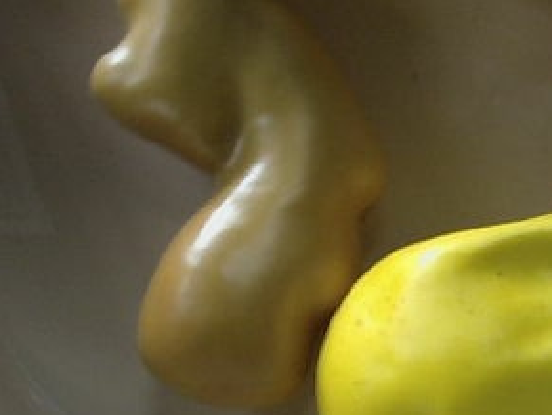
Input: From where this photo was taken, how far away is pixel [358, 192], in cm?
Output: 19.3
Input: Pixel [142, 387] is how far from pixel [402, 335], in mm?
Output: 73
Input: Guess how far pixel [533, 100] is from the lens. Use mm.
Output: 213
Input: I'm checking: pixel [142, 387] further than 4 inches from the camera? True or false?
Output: True.
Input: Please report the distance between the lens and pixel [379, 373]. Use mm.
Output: 153
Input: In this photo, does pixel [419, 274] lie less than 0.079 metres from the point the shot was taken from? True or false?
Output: False.
